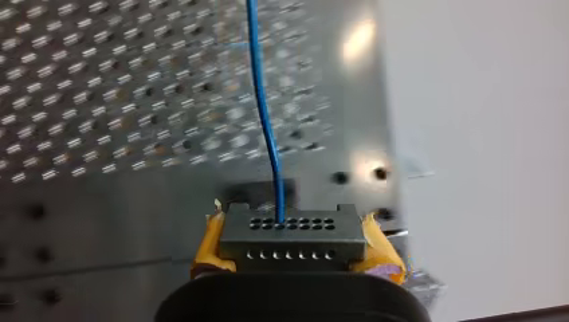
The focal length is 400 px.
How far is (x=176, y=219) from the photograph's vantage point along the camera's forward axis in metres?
0.285

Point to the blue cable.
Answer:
[263,101]

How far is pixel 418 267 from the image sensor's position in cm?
32.7

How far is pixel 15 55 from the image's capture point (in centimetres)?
27.1

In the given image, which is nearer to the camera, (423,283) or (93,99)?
(93,99)

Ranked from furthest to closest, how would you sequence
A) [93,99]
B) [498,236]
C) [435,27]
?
1. [498,236]
2. [435,27]
3. [93,99]

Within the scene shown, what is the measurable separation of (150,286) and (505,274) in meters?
0.281

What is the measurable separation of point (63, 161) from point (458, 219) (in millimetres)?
298

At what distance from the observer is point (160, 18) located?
279mm

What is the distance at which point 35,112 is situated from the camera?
27.4 centimetres

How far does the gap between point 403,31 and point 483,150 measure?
11.5cm

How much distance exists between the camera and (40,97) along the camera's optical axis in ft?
0.898

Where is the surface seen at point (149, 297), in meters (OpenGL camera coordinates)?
(-0.096, -0.088, -0.285)

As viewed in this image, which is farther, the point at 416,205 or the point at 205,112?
the point at 416,205

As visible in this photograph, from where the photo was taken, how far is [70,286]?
280mm

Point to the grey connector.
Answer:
(291, 234)

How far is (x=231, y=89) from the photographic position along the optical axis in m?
0.285

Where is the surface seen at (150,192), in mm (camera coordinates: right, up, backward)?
(-94, -14, -282)

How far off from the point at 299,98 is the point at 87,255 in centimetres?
18.4
